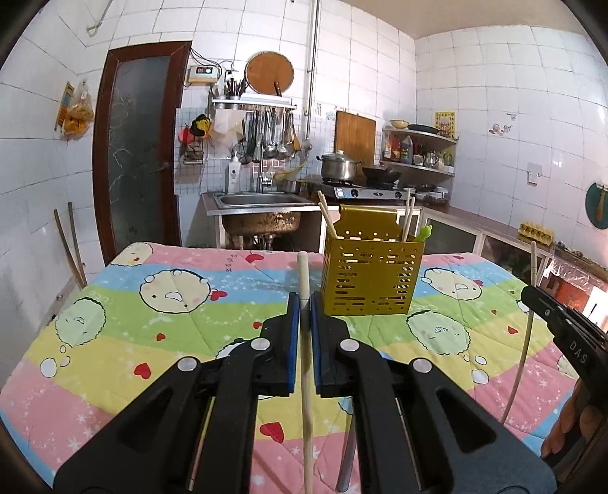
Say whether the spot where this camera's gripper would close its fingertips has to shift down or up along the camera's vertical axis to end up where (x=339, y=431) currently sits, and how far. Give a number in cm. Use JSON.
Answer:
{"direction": "down", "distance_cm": 15.0}

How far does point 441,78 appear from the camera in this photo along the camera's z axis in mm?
1676

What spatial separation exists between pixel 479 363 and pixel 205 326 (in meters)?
0.406

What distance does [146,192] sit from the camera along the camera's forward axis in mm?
1310

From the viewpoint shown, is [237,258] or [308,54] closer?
[237,258]

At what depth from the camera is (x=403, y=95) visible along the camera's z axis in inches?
77.18

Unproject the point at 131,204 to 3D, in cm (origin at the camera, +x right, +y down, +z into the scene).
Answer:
(-118.9, -25.7, 128.5)

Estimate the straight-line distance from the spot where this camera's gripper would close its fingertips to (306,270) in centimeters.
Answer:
1.9

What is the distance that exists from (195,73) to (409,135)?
6.128ft

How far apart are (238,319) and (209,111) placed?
1429mm

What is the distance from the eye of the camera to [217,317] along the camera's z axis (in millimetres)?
327

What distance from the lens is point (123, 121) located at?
3.477ft

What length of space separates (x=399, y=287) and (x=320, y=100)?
68.30 inches

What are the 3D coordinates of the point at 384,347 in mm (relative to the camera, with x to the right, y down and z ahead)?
(112, 146, 291)

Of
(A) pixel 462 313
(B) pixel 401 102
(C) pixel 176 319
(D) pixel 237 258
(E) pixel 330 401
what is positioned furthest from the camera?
(B) pixel 401 102

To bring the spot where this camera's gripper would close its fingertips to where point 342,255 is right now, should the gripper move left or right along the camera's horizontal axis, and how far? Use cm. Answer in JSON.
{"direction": "right", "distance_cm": 5.5}

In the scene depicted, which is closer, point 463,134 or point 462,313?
point 462,313

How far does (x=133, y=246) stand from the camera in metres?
0.496

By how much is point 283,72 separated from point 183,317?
5.717 feet

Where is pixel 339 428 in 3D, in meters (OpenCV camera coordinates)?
(0.035, 0.184, 0.177)

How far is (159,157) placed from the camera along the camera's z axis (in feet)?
4.176

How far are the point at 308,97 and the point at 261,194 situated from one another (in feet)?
2.812

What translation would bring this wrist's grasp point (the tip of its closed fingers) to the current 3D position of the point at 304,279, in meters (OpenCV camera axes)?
(0.001, -0.014, -0.002)

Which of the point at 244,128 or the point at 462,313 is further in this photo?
the point at 244,128

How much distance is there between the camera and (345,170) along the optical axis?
1455 millimetres

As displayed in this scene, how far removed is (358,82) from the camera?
1.695 meters

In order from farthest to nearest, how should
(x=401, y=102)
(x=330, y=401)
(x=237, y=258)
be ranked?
(x=401, y=102) → (x=237, y=258) → (x=330, y=401)
